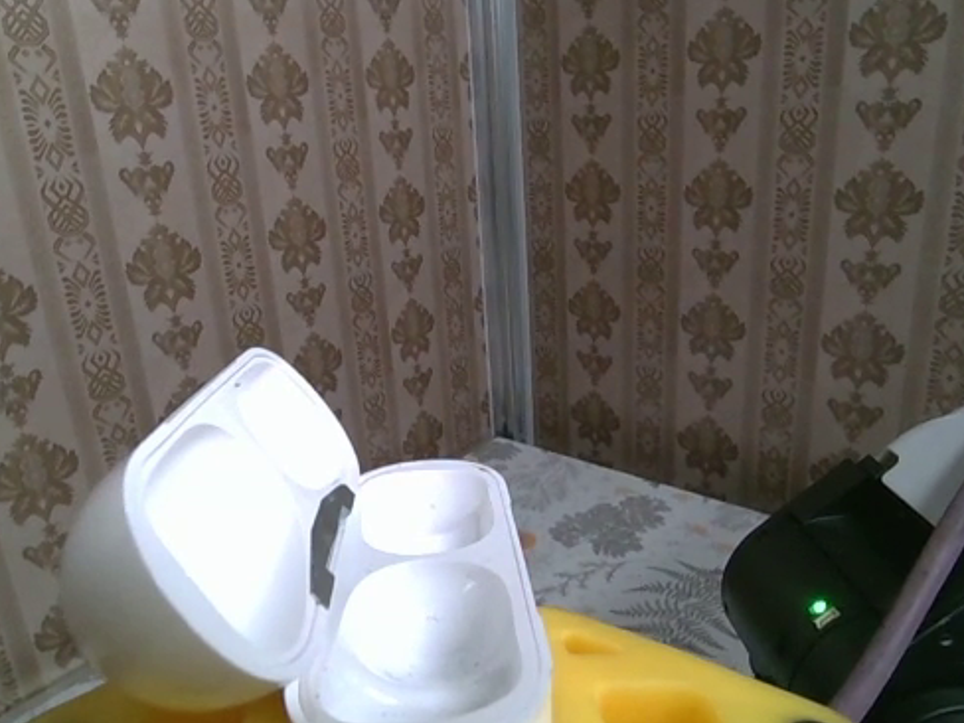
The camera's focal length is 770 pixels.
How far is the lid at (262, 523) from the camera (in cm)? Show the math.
True size ≈ 2.2 cm
Opposite edges: (172, 415), (328, 602)
Size in pixels = √((328 - 172)² + (602 - 415)²) = 244 px
Distance = focal length · true size / size in pixels = 770 · 2.2 / 244 = 6.9 cm
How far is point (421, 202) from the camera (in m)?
0.849
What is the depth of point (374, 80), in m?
0.772
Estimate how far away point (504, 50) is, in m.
0.854
